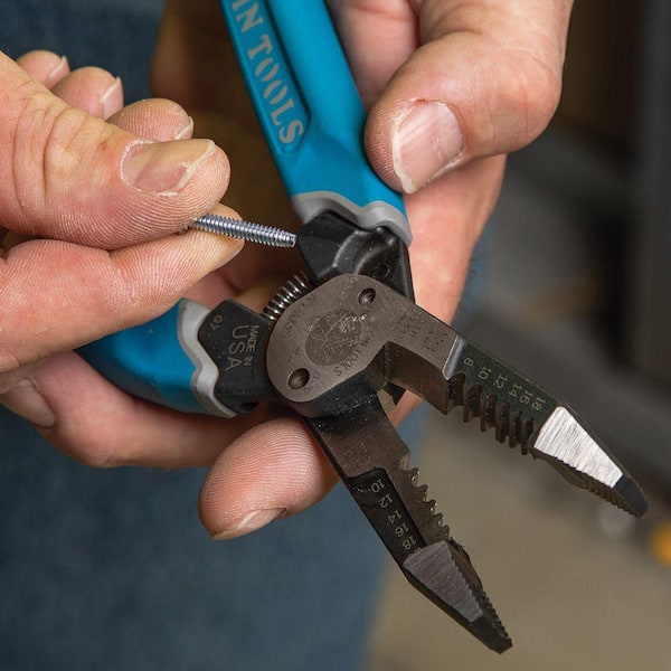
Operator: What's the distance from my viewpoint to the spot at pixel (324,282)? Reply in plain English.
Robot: Approximately 0.287 metres.
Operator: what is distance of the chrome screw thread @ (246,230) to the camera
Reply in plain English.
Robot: Approximately 0.271 metres.
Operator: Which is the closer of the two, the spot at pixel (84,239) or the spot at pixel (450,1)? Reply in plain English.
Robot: The spot at pixel (84,239) is nearer.
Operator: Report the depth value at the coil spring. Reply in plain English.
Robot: The camera is 0.293 metres from the coil spring.
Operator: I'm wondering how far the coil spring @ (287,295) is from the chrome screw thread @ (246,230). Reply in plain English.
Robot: My estimate is 0.025 metres.
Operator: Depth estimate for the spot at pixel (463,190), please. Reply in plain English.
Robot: It's about 0.324 metres away.
